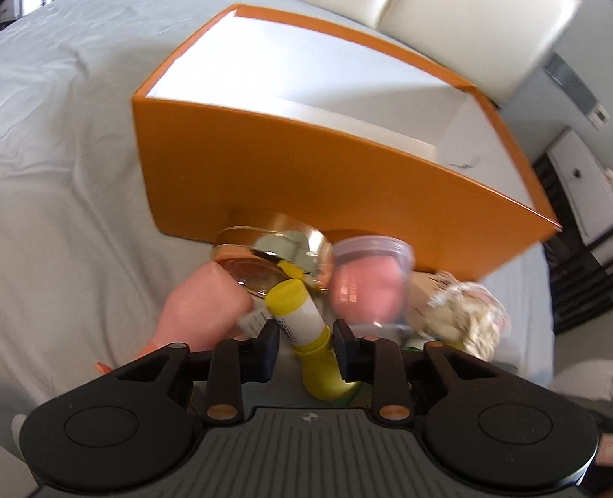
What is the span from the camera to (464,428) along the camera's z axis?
0.158 feet

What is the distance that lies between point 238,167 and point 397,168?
81 millimetres

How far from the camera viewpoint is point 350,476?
4.1 cm

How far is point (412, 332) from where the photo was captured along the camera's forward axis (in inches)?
7.13

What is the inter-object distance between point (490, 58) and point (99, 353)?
104.0 centimetres

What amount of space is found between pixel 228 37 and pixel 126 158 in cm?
16.6

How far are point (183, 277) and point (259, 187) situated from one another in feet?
0.29

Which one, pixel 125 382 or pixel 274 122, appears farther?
pixel 274 122

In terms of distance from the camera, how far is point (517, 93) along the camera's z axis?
701 millimetres

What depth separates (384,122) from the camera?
349 millimetres

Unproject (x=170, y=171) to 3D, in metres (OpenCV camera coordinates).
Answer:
(-0.076, -0.044, 0.148)

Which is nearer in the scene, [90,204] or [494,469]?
[494,469]

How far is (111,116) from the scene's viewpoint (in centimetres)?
24.7

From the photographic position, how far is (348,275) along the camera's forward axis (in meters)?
0.19

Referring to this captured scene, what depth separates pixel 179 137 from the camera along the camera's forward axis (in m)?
0.13

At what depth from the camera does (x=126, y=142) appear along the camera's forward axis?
9.26 inches

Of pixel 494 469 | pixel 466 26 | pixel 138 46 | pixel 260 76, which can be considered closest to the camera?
pixel 494 469

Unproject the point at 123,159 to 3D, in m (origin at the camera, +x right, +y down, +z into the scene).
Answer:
(-0.170, -0.083, 0.225)

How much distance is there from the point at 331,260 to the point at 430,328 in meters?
0.08

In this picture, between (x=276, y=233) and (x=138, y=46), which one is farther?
(x=138, y=46)

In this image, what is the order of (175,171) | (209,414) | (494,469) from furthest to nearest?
(175,171), (209,414), (494,469)

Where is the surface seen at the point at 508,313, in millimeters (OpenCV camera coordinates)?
(230, 72, 270)

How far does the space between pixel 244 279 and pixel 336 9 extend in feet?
2.98
